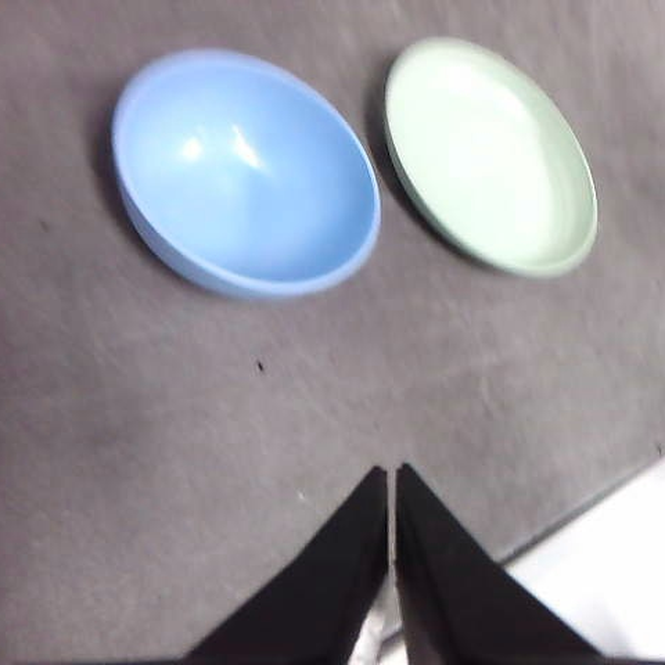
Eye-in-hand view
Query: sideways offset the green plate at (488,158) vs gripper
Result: 7.5cm to the right
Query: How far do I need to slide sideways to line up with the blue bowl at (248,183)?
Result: 8.5cm to the left
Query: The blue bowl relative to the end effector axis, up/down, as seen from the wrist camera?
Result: 2.5cm up
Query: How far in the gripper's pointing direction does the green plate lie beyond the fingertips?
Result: 41.5cm
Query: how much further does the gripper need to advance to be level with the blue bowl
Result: 26.8cm
